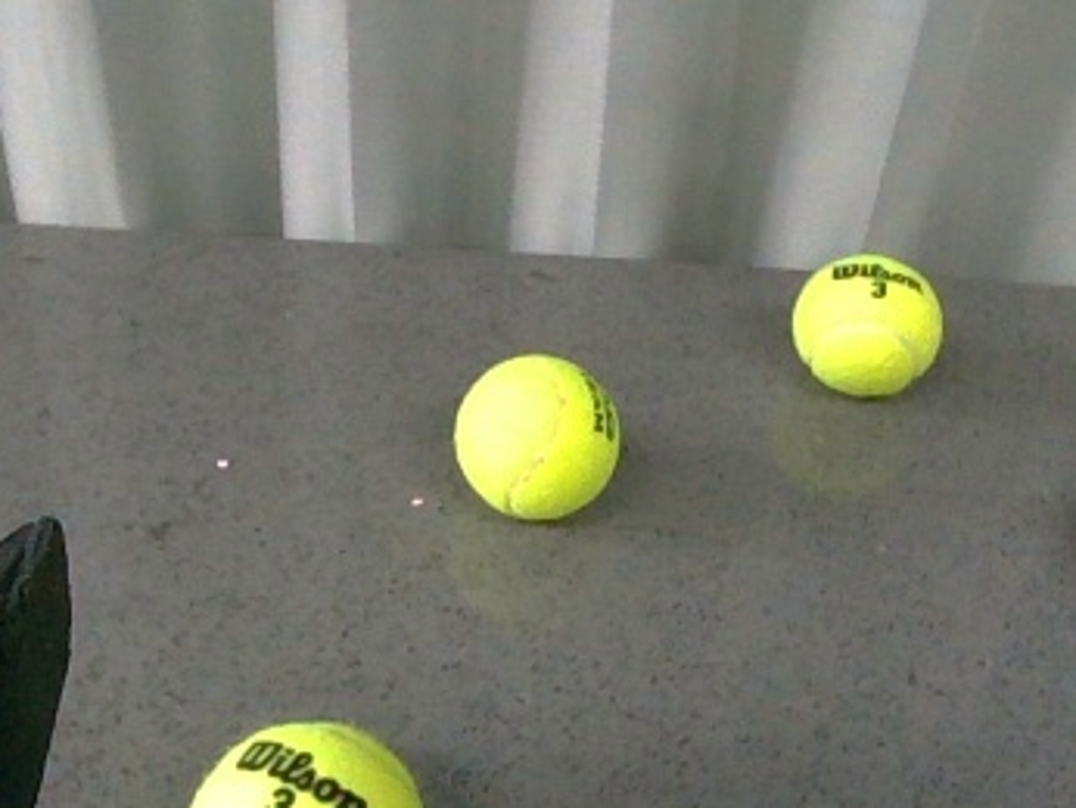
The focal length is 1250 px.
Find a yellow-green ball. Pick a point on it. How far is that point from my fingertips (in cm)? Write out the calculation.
Where the fingertips would meet: at (561, 574), depth ≈ 10.2 cm
Yellow-green ball: at (866, 312), depth ≈ 57.4 cm
Forward = object depth - fingertip depth = 57.4 - 10.2 = 47.2 cm
Right of the fingertips ≈ 18.3 cm
Down from the fingertips ≈ -2.2 cm
Distance = sqrt(forward^2 + right^2 + down^2) = sqrt(47.2^2 + 18.3^2 + (-2.2)^2) = 50.7 cm
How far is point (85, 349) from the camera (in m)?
0.601
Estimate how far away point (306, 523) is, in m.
0.502
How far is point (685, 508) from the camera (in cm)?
52.5
